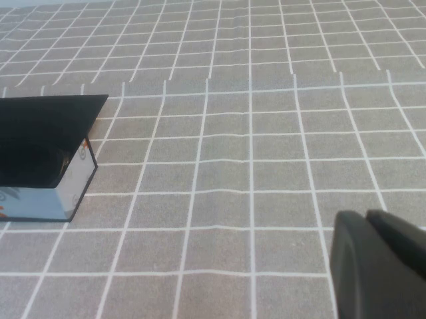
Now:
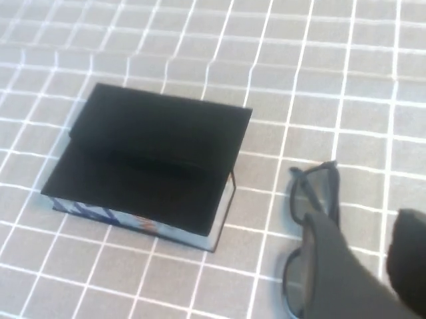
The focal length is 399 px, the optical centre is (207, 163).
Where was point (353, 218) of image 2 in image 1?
[221, 169]
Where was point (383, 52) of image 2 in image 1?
[239, 65]
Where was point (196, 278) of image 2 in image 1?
[53, 244]
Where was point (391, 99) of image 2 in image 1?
[248, 89]
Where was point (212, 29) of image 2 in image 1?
[91, 67]
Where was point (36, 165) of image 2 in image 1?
out of view
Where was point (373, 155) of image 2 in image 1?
[237, 126]
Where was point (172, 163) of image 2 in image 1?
[32, 135]
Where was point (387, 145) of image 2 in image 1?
[249, 118]
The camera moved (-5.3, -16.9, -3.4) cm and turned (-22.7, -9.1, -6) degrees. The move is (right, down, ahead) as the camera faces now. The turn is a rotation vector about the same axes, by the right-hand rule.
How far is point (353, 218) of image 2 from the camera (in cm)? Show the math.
Same point in image 1: (221, 169)
Lens distortion: small
Corrected for the turn = (221, 169) rotated by (22.7, 9.1, 6) degrees = (298, 7)
Disparity in y = 7 - 218 = -211 px
Pixels from centre = 7 - 163 = -156 px
Depth = (focal length * move down - pixels from centre * move ahead) / disparity = (399 * (-16.9) - (-156) * (-3.4)) / (-211) = (-6743.1 - 530.4) / (-211) = -7273.5 / (-211) = 34.5 cm
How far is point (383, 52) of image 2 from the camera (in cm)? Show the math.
Same point in image 1: (239, 65)
Lens distortion: small
Corrected for the turn = (239, 65) rotated by (22.7, 9.1, 6) degrees = (341, -130)
Disparity in y = -130 - 52 = -182 px
Pixels from centre = -130 - 163 = -293 px
Depth = (focal length * move down - pixels from centre * move ahead) / disparity = (399 * (-16.9) - (-293) * (-3.4)) / (-182) = (-6743.1 - 996.2) / (-182) = -7739.3 / (-182) = 42.5 cm
